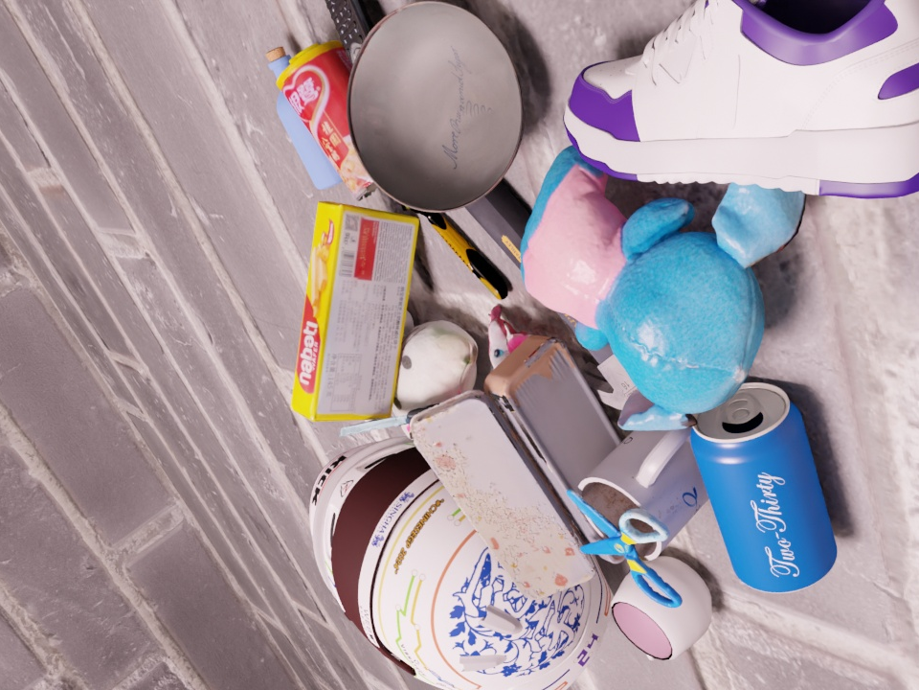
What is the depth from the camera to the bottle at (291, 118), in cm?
82.9
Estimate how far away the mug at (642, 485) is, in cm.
70.6
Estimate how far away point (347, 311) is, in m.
0.811
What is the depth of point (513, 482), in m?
0.716
